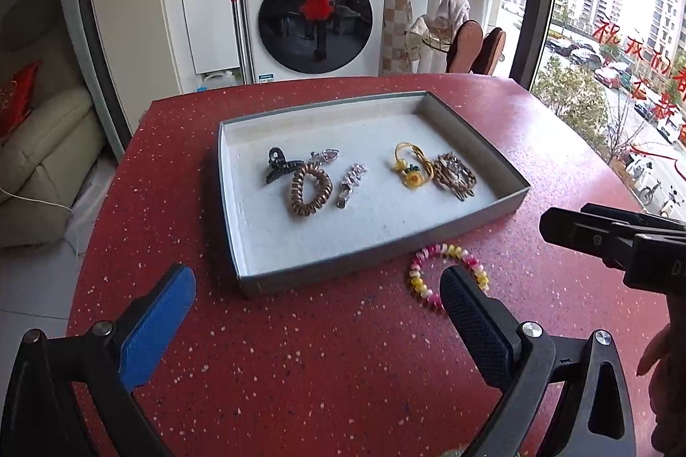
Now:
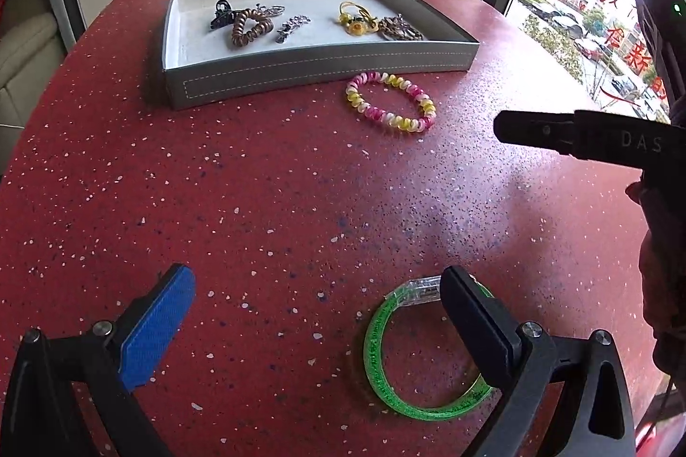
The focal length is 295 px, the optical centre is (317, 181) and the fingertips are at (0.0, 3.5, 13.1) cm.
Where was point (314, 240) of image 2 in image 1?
[385, 424]
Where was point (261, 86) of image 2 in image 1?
[330, 275]
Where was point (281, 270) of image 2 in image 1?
[360, 448]
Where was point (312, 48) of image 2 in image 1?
[382, 247]
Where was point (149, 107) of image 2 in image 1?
[219, 288]
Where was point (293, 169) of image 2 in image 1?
[367, 366]
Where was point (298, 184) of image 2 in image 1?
[371, 380]
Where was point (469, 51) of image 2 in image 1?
[521, 197]
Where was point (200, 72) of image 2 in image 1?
[275, 279]
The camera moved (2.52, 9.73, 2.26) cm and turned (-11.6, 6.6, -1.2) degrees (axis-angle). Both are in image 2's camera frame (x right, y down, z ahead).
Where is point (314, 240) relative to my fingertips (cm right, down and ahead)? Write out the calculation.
Match in image 1: (385, 424)
Lens distortion: too large to triangulate
Depth ≈ 14.9 cm
Right of the camera = (x − centre x) × depth ÷ focal length = (314 − 317) × 14.9 ÷ 295 = -0.2 cm
Down from the camera = (y − centre y) × depth ÷ focal length = (240 − 181) × 14.9 ÷ 295 = 3.0 cm
From the fingertips = (right, down, depth) − fingertips = (-0.2, 3.0, 14.9) − (0.0, 3.5, 13.1) = (-0.2, -0.5, 1.8) cm
If I closed now, would that point be between the fingertips? no
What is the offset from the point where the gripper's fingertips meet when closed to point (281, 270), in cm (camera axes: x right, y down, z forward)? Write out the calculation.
Match in image 1: (360, 448)
Lens distortion: too large to triangulate
Depth ≈ 13.8 cm
Right of the camera = (x − centre x) × depth ÷ focal length = (281 − 317) × 13.8 ÷ 295 = -1.7 cm
Down from the camera = (y − centre y) × depth ÷ focal length = (270 − 181) × 13.8 ÷ 295 = 4.2 cm
From the fingertips = (right, down, depth) − fingertips = (-1.7, 4.2, 13.8) − (0.0, 3.5, 13.1) = (-1.7, 0.7, 0.7) cm
If I closed now, would that point be between the fingertips? maybe
